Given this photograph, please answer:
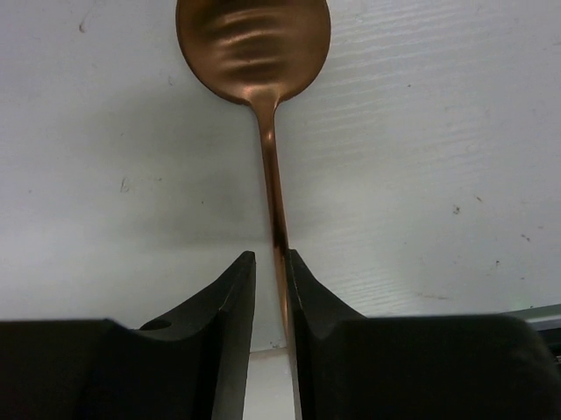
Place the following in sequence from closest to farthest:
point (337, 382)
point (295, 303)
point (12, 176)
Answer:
point (337, 382)
point (295, 303)
point (12, 176)

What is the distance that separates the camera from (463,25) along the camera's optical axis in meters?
0.125

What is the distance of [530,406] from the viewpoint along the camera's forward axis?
0.028m

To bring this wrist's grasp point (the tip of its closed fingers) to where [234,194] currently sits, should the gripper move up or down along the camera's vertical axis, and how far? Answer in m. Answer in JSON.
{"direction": "up", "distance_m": 0.027}

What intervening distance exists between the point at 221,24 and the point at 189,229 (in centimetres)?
8.8

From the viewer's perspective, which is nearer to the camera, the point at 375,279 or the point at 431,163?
the point at 431,163

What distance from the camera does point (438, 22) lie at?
0.124m

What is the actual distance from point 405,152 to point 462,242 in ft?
0.198

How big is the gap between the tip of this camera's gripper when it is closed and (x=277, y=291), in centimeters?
4.0

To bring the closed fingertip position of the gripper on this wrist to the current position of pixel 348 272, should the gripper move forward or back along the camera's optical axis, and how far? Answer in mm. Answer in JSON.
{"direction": "forward", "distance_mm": 29}

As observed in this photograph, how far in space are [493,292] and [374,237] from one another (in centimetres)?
8.0

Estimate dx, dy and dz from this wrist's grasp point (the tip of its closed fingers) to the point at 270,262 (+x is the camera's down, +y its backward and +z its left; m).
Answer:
(0.005, -0.024, 0.001)

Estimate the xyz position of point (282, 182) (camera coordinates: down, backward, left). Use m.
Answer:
(-0.013, -0.152, 0.000)

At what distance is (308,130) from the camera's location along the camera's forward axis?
141 mm

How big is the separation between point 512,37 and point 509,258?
107 millimetres

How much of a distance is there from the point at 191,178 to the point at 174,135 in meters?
0.020

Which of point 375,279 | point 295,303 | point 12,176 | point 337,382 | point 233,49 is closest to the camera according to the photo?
point 337,382

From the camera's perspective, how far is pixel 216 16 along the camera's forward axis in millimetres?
116

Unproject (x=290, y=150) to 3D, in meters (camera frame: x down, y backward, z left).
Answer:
(-0.026, -0.145, -0.003)

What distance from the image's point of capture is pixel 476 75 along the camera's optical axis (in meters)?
0.133

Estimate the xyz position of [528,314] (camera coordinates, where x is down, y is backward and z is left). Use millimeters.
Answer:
(58, -194, -140)

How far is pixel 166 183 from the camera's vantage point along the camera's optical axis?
5.92 inches

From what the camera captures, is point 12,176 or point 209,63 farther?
point 12,176

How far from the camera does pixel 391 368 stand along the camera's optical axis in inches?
1.20

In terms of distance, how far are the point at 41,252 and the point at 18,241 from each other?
1.1 cm

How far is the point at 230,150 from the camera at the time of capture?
5.68 inches

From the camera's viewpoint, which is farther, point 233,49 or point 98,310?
point 98,310
